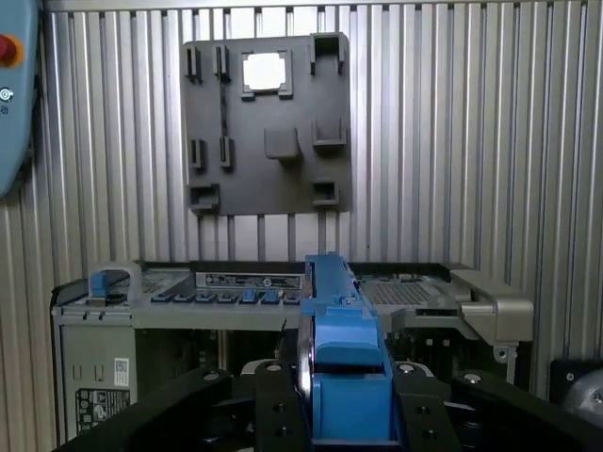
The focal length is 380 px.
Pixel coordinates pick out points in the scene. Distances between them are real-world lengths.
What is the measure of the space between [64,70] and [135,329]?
1.204 ft

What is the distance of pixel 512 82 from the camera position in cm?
46.0

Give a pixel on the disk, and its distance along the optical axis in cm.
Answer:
(342, 347), 11.2 cm

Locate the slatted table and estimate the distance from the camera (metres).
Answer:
(472, 142), 0.463 metres

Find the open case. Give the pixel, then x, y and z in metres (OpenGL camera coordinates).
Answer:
[122, 330], at (-0.155, -0.087, -0.324)

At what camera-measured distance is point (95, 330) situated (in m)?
0.324

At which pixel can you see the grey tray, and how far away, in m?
(268,179), 0.468 m

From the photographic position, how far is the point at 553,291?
473 millimetres

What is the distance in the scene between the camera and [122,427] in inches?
3.34

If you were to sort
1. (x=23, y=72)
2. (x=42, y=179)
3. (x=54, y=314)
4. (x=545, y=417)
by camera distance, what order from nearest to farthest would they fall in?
(x=545, y=417) < (x=54, y=314) < (x=23, y=72) < (x=42, y=179)

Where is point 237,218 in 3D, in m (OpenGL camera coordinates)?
(-0.080, 0.016, -0.478)

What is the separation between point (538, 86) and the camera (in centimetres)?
45.8

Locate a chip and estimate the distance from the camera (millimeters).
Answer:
[264,71], 446 millimeters

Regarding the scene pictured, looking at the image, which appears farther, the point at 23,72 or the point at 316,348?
the point at 23,72

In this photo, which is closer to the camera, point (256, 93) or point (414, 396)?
point (414, 396)

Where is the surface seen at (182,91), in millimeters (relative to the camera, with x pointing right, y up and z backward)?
(-150, 177, -470)

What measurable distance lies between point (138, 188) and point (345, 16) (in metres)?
0.339

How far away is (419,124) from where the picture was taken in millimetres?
464

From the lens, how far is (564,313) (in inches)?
18.78

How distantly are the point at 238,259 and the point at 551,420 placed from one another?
0.415 m

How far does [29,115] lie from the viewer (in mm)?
450

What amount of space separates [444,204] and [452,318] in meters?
0.185
